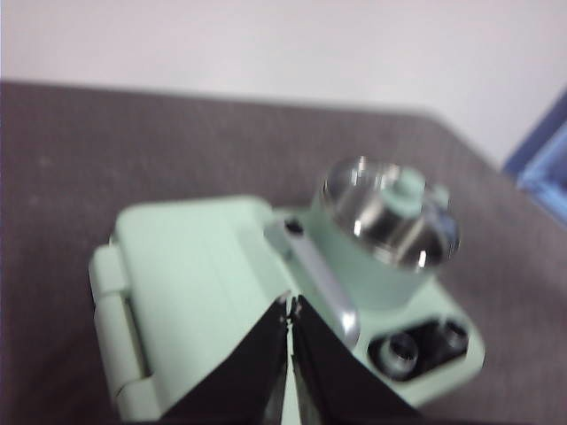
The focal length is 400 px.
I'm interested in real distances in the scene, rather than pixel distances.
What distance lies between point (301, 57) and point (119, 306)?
25.81 inches

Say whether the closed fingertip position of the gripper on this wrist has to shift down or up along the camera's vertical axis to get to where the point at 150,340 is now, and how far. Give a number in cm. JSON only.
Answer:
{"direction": "down", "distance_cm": 6.6}

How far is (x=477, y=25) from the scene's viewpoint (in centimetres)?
99.2

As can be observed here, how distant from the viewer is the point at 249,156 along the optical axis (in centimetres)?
66.6

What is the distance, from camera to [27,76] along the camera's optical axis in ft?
1.996

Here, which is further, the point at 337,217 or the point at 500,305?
the point at 500,305

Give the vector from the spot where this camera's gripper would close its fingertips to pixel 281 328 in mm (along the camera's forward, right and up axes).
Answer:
(-24, -3, 1)

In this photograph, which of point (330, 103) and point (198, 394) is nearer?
point (198, 394)

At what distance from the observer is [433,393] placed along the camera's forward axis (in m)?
0.388

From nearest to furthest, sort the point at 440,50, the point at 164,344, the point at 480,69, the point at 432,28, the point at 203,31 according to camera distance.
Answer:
the point at 164,344 → the point at 203,31 → the point at 432,28 → the point at 440,50 → the point at 480,69

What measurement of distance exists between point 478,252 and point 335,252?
1.331 feet

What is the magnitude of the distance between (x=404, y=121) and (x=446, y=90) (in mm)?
230

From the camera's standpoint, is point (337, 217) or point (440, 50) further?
point (440, 50)

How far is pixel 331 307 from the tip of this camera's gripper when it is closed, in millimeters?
216

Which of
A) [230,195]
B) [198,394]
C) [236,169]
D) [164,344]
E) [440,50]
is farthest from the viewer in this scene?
[440,50]

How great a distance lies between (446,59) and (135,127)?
801 millimetres

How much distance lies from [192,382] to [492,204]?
73.9cm

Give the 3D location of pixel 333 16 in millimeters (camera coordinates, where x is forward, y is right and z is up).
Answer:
(787, 84, 383)

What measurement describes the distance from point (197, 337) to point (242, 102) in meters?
0.576

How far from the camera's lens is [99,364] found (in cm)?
35.7

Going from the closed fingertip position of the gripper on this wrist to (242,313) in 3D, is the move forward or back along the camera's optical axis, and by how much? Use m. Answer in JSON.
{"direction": "forward", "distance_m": 0.215}

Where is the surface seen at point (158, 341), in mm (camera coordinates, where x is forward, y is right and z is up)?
(300, -98, -96)

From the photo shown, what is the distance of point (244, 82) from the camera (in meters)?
0.800

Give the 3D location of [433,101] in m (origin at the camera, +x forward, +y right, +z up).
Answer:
(1.135, 0.403, 0.314)

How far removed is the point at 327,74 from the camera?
88.5 cm

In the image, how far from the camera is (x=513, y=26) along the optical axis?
105.8 centimetres

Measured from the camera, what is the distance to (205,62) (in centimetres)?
73.0
